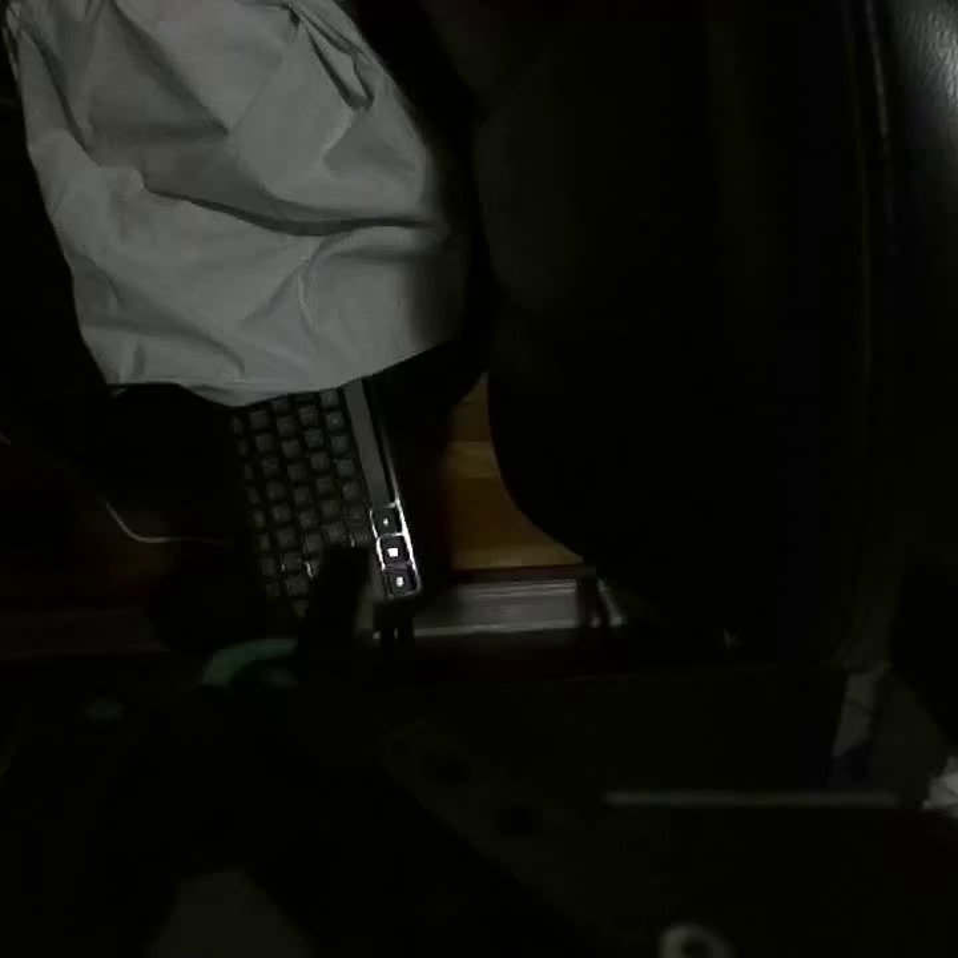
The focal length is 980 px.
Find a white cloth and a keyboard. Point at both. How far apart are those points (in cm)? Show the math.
White cloth: at (232, 155), depth ≈ 71.2 cm
Keyboard: at (321, 490), depth ≈ 76.4 cm
Gap in the image plane ≈ 25.2 cm
Depth gap = 76.4 - 71.2 = 5.2 cm
Straight-line distance = √(gap in the image plane² + depth gap²) = √(25.2² + 5.2²) = 25.7 cm
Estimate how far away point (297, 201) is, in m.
0.73
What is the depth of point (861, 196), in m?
0.32
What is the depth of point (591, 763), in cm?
86.2
